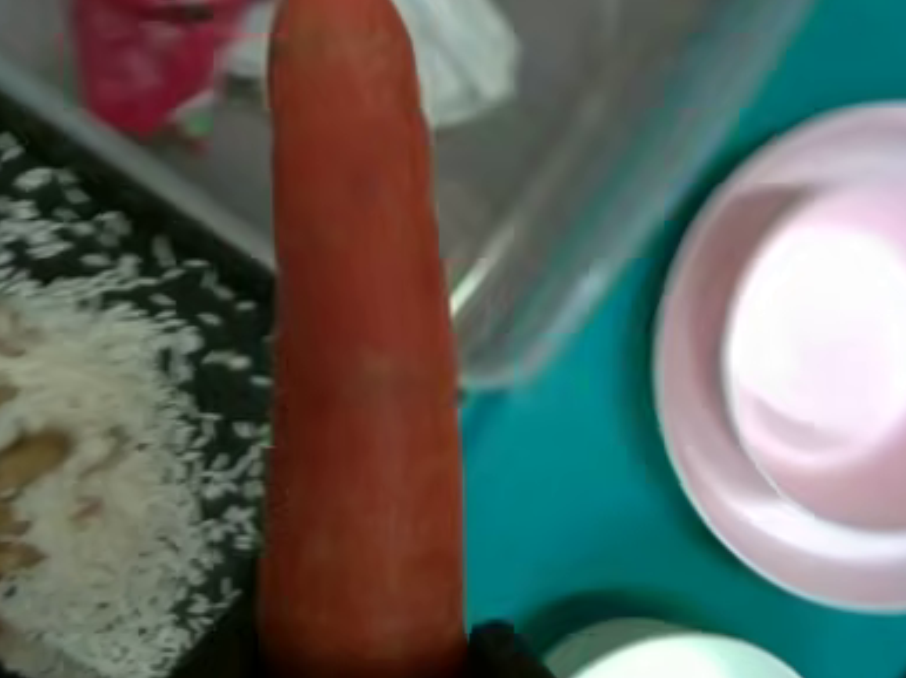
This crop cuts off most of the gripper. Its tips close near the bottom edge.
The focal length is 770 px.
> To center the carrot seen at 360,310 on the gripper's axis, what sideways and vertical motion is required?
Adjust 0.000 meters right and 0.041 meters up.
> fingertips to the carrot seen at 360,310, forward component along the gripper's pointing direction only?
It's 0.011 meters.
